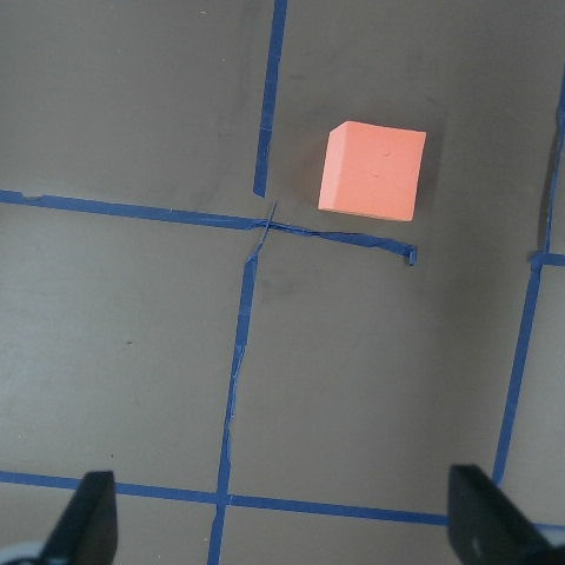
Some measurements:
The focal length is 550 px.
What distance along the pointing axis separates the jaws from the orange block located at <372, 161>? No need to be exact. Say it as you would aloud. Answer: Twenty-four centimetres.
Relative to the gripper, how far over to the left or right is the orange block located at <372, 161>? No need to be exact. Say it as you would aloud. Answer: Right by eight centimetres.
